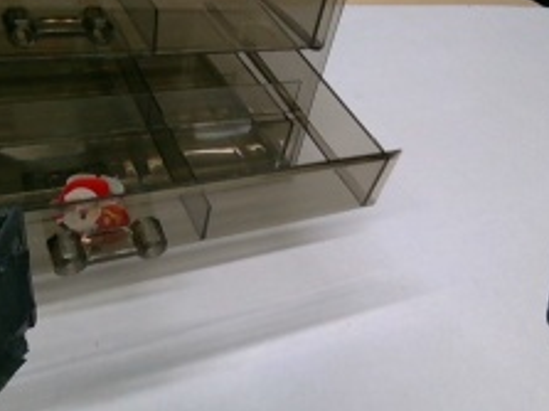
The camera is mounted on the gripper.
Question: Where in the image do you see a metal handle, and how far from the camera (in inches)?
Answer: (x=104, y=244), 6 inches

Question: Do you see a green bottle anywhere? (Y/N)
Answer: N.

